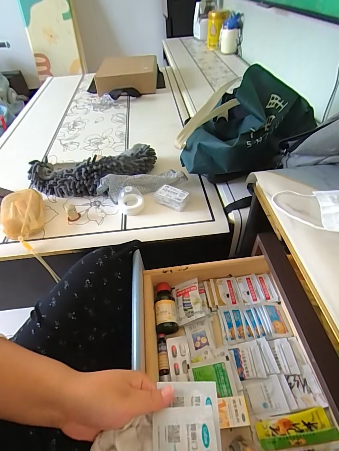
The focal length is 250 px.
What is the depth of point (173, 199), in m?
0.576
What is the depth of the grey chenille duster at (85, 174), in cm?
64.2
